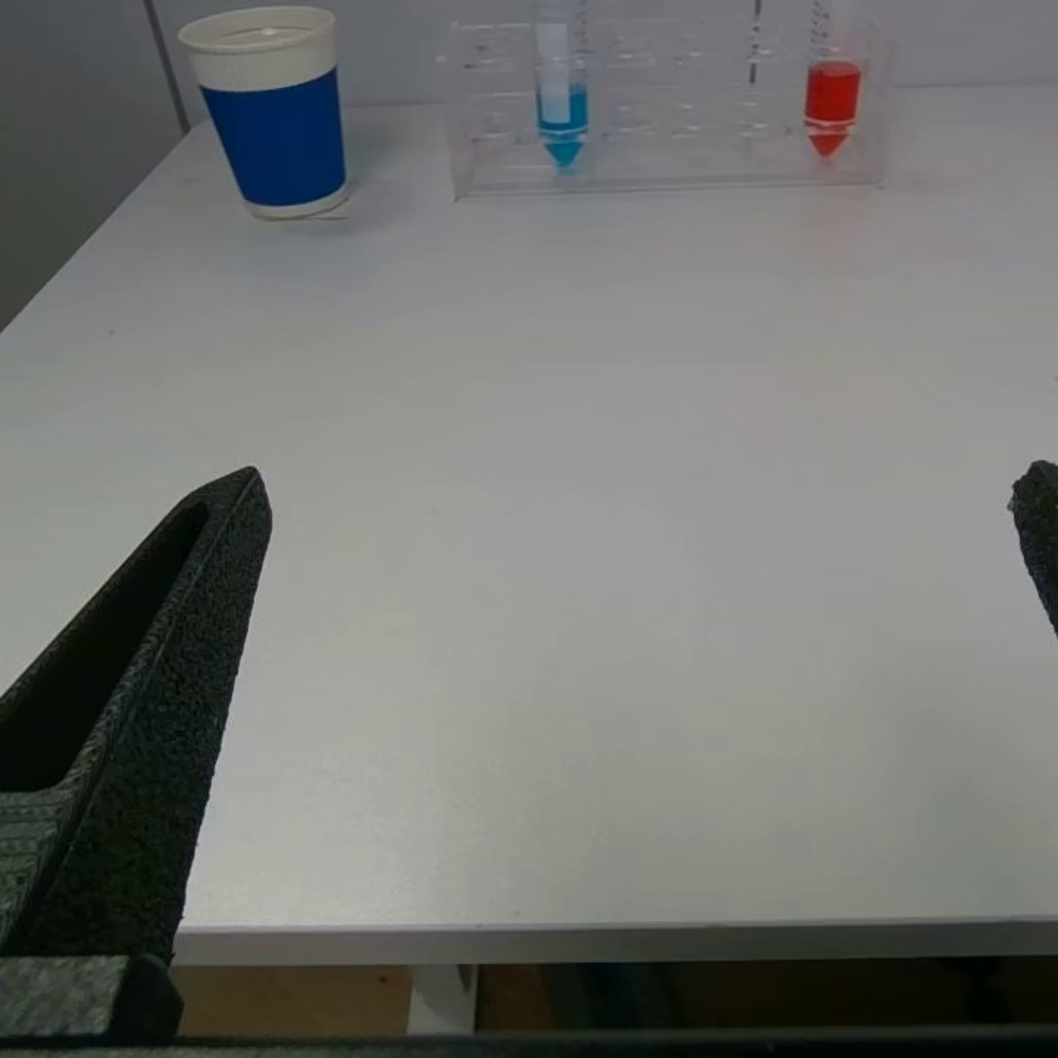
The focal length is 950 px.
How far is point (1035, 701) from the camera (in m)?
0.26
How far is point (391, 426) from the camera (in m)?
0.36
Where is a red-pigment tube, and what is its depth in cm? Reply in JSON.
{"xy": [833, 106], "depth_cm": 49.6}
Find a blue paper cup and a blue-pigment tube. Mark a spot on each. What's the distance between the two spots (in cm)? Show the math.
Blue paper cup: at (278, 124), depth ≈ 48.0 cm
Blue-pigment tube: at (563, 110), depth ≈ 51.7 cm
Gap across the image ≈ 14.6 cm
Depth gap = 51.7 − 48.0 = 3.7 cm
Total distance = √(gap across the image² + depth gap²) = √(14.6² + 3.7²) = 15.1 cm
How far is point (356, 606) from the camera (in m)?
0.30
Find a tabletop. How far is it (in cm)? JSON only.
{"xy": [588, 588], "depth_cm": 29.7}
